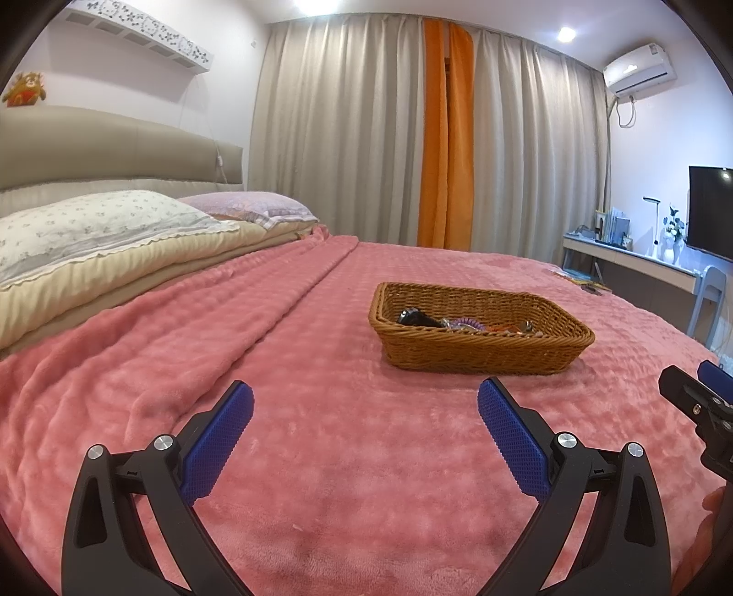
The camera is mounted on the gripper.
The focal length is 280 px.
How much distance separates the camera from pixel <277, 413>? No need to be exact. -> 0.22 metres
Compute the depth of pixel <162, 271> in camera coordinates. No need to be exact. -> 0.41 metres
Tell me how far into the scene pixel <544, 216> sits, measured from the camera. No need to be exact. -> 1.90 metres
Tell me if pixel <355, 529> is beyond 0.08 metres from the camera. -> yes
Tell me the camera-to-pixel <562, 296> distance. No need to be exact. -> 0.67 metres
